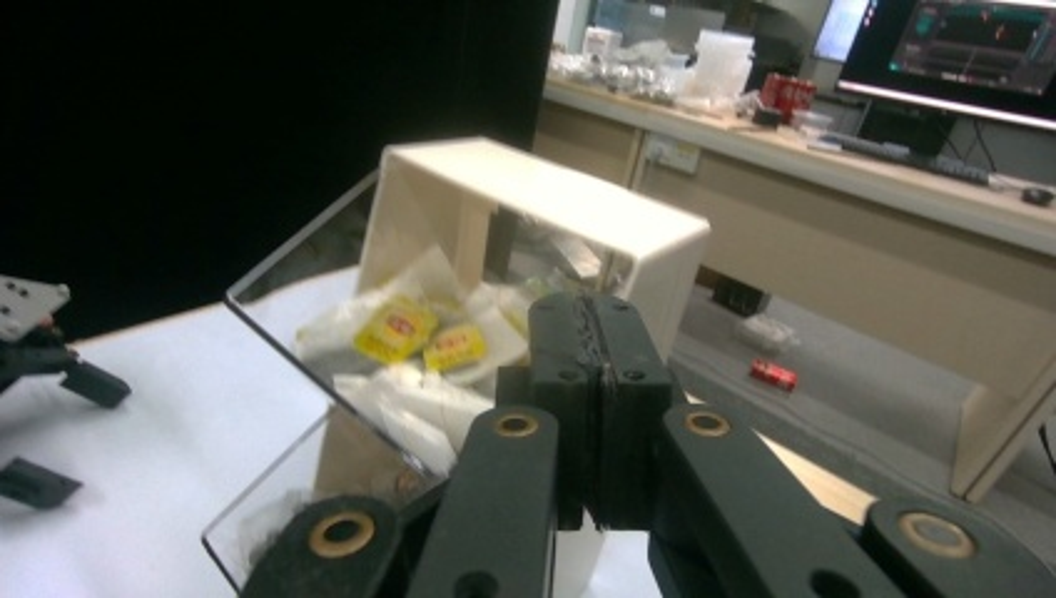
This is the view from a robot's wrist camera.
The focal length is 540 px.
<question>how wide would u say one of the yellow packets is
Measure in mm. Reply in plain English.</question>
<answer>Probably around 31 mm.</answer>
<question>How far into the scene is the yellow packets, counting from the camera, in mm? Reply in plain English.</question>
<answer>Close to 244 mm.</answer>
